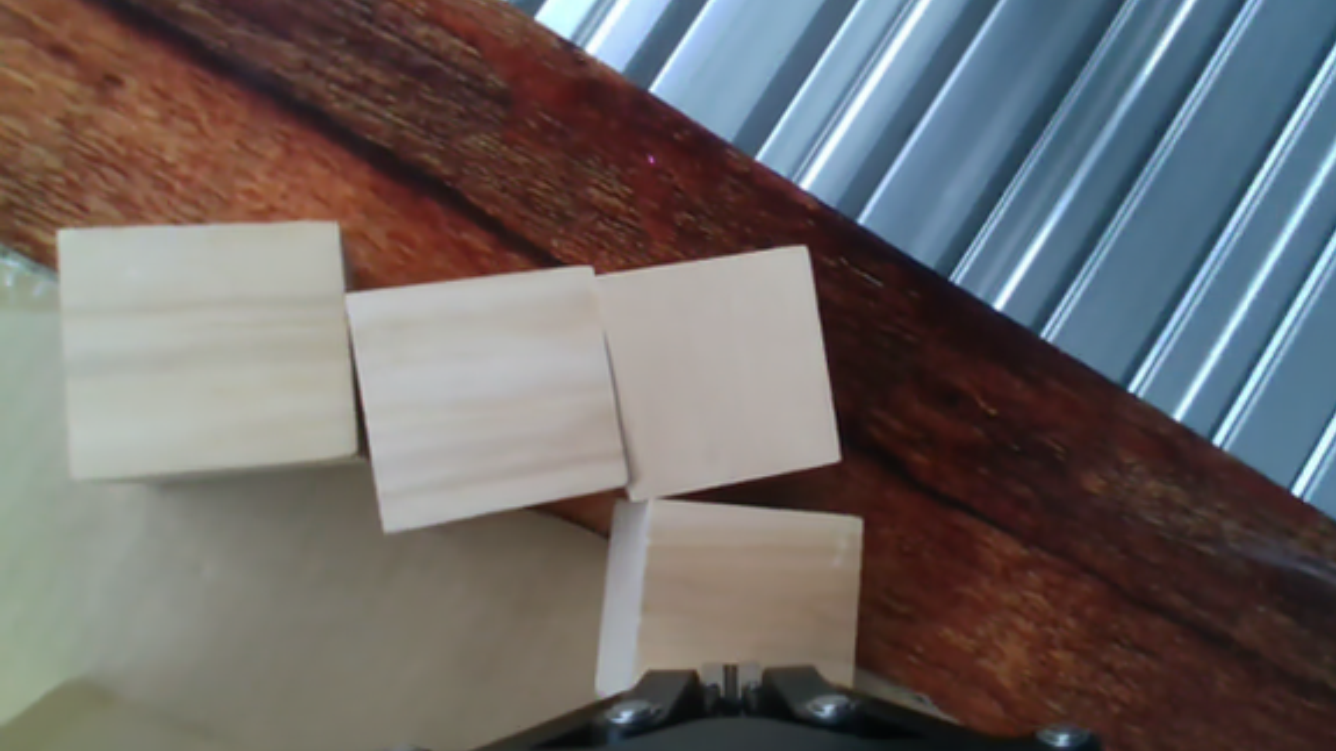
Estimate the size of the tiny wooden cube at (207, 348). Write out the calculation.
Physical size ≈ 5.8 cm
Edge pixels: (202, 225), (214, 474)
Size in the image = √((214 - 202)² + (474 - 225)²) = 249 px
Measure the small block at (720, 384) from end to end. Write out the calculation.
Physical size ≈ 5.9 cm
Edge pixels: (702, 262), (735, 483)
Size in the image = √((735 - 702)² + (483 - 262)²) = 223 px
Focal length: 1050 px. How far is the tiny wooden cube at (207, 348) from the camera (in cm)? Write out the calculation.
Depth = focal length · physical size / size in the image = 1050 · 5.8 / 249 = 24.5 cm
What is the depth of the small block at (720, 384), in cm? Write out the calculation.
Depth = focal length · physical size / size in the image = 1050 · 5.9 / 223 = 27.8 cm
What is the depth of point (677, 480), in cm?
27.4
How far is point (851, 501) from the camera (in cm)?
34.7
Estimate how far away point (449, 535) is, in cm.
31.3
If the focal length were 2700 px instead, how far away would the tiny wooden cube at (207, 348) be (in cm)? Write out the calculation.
Depth = focal length · physical size / size in the image = 2700 · 5.8 / 249 = 62.9 cm
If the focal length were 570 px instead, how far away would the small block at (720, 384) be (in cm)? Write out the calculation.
Depth = focal length · physical size / size in the image = 570 · 5.9 / 223 = 15.1 cm
